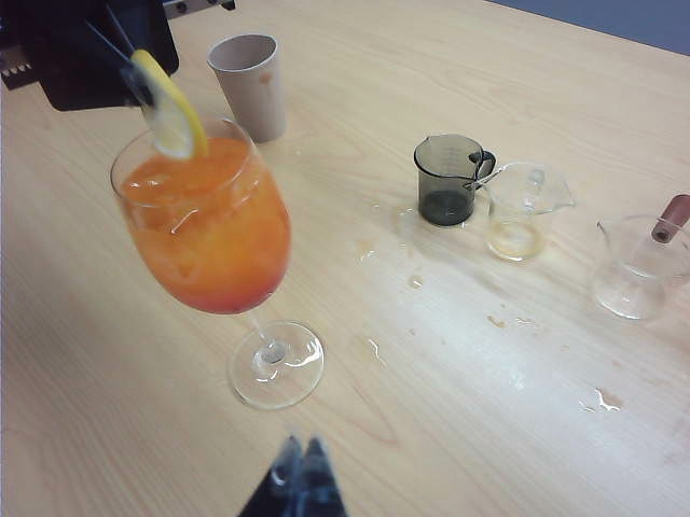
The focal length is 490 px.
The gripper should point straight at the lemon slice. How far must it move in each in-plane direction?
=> left by 77 mm; up by 16 mm
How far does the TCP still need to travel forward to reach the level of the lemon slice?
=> approximately 165 mm
